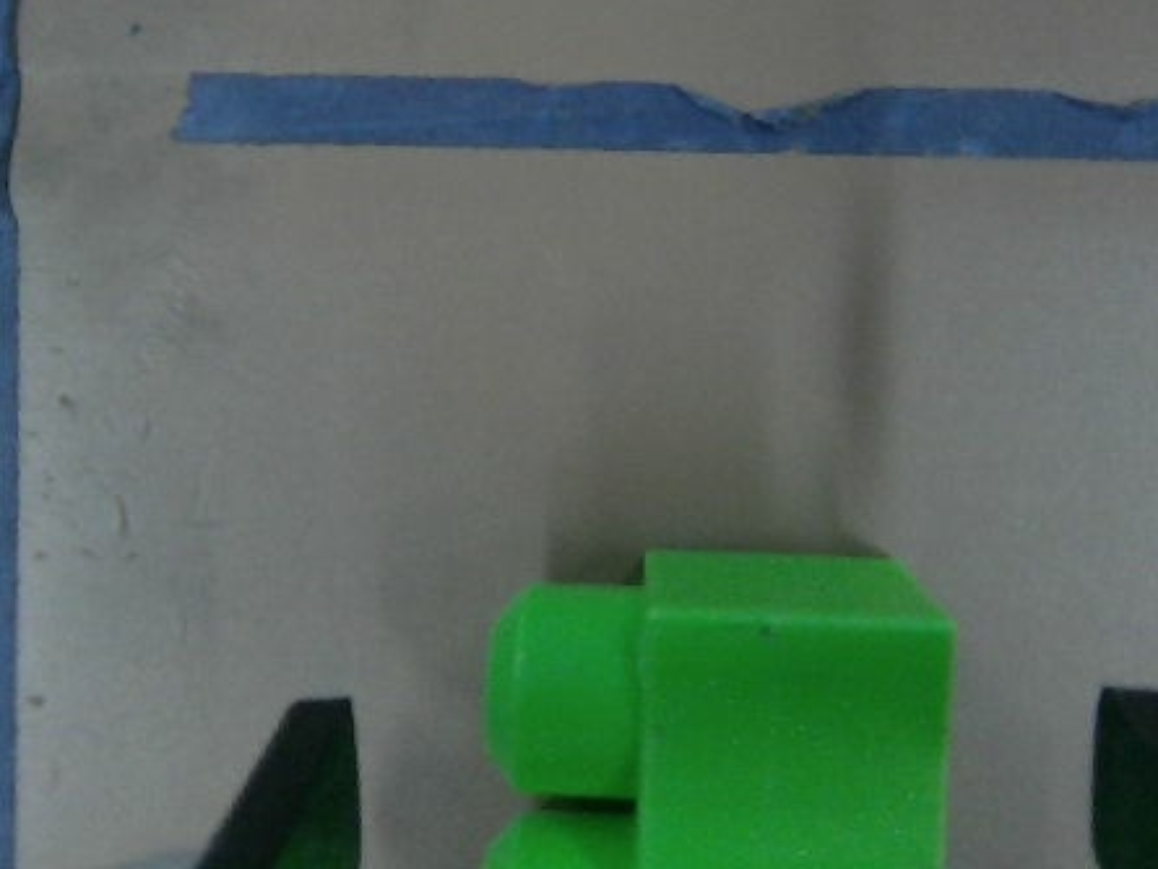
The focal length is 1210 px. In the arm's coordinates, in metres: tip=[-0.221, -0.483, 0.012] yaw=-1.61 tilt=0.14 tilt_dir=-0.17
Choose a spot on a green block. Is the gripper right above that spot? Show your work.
Green block: at (771, 727)
Going straight down, the gripper lands at: (718, 721)
Gap right in the image ≈ 0.005 m
Gap up in the image ≈ 0.004 m
Image right, in the arm's axes = (cos(yaw), sin(yaw)) = (cos(-1.61), sin(-1.61)) = (-0.039, -0.999)
Image up, in the arm's axes = (-sin(yaw), cos(yaw)) = (0.999, -0.039)
Move = gap right * image right + gap up * image up = 0.005 * (-0.039, -0.999) + 0.004 * (0.999, -0.039) = (0.004, -0.005) m
Target = tip + move = (-0.221, -0.483) + (0.004, -0.005) = (-0.217, -0.488) m
Length of the move = sqrt(0.004^2 + (-0.005)^2) = 0.006 m
Lined up (within 0.02 m)? 0.006 < 0.02, so yes
